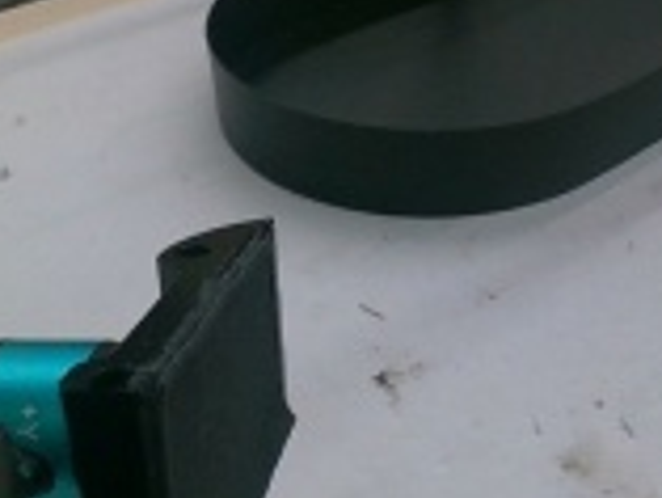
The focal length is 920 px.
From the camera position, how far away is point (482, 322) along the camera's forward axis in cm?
23.7

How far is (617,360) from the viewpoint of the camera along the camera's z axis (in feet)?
0.729

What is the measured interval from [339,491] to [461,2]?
0.256 meters

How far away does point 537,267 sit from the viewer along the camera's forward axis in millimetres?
252

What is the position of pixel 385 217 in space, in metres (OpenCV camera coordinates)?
(0.017, -0.009, 0.277)

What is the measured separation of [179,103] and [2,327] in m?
0.119

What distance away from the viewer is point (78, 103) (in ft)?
1.143

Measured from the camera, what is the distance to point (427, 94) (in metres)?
0.334

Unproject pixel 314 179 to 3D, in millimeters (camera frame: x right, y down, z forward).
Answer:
(-4, -21, 280)

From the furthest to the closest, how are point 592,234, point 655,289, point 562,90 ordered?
point 562,90 > point 592,234 > point 655,289

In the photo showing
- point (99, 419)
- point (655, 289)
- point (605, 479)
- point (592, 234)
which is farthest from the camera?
point (592, 234)

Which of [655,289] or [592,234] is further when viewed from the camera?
[592,234]

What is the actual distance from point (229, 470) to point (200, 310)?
0.64 inches

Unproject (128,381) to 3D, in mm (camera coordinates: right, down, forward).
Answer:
(-16, 11, 77)

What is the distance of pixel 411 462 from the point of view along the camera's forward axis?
0.670 feet

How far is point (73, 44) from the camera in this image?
38.7 centimetres

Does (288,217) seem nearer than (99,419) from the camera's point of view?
No

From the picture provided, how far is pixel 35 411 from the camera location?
84 millimetres

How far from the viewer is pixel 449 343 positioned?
23.3 centimetres

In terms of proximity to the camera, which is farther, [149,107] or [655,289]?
[149,107]

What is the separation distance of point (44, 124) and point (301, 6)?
10.8cm

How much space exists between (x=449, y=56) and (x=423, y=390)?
176 millimetres

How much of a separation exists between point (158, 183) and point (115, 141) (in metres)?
0.032
